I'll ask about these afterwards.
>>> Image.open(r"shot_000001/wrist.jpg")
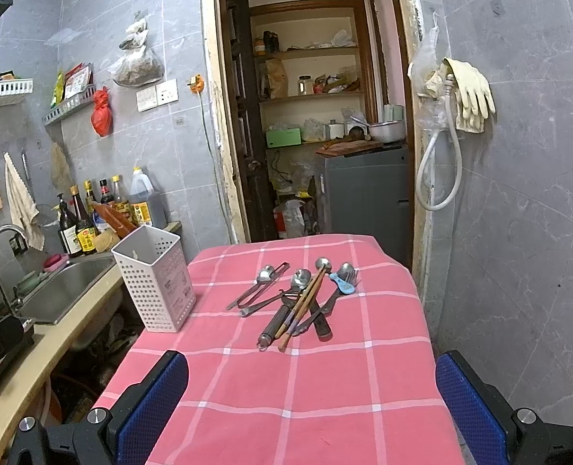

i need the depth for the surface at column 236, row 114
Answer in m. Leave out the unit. 1.080
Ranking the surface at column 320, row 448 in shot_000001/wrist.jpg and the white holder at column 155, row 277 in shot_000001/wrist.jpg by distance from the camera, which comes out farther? white holder at column 155, row 277 in shot_000001/wrist.jpg
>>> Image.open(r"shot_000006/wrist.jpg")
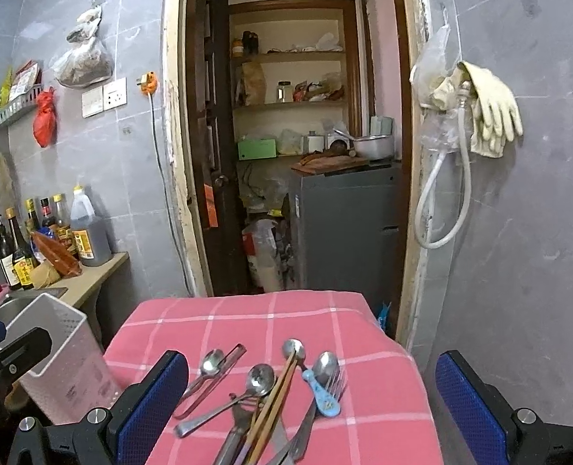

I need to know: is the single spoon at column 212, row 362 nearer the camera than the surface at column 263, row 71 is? yes
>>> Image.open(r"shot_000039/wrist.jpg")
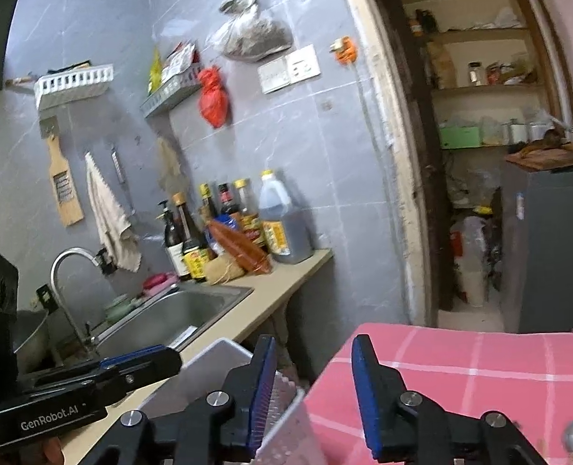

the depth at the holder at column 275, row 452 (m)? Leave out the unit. 0.158
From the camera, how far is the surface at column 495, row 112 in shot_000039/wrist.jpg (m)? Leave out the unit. 1.386
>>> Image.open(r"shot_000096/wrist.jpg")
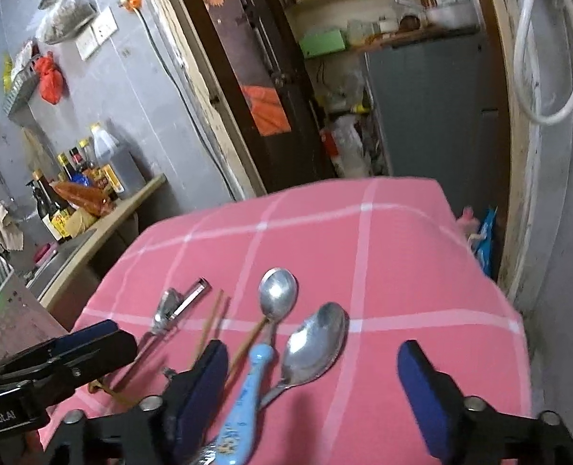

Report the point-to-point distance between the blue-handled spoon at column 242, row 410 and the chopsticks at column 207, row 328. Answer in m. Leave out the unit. 0.090
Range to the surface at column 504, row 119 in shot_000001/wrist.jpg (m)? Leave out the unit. 0.577
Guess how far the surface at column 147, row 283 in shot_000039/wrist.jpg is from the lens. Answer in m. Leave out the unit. 0.873
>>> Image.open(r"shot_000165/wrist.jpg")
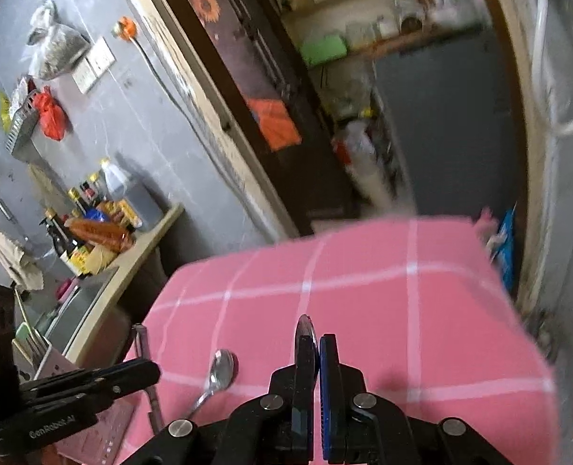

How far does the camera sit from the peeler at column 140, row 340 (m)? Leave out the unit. 0.185
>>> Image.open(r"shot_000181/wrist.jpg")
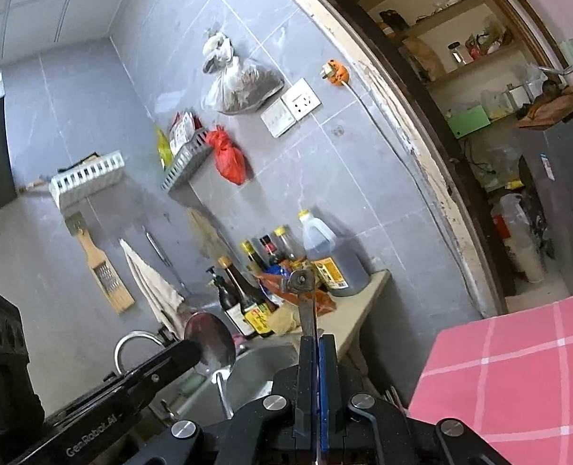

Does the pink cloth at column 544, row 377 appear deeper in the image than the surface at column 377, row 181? no
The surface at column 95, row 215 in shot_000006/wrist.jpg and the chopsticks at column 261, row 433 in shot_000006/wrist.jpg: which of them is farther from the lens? surface at column 95, row 215 in shot_000006/wrist.jpg
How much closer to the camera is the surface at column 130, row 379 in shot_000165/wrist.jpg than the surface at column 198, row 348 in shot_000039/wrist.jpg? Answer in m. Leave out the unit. 0.341
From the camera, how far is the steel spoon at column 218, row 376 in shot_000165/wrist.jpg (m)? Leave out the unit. 0.244
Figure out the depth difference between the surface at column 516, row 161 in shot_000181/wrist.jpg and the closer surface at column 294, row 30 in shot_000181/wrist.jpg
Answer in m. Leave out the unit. 0.693
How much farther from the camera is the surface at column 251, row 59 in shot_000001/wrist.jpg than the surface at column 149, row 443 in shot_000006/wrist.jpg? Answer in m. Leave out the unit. 1.576
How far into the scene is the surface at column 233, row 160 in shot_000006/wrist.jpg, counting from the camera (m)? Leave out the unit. 1.678
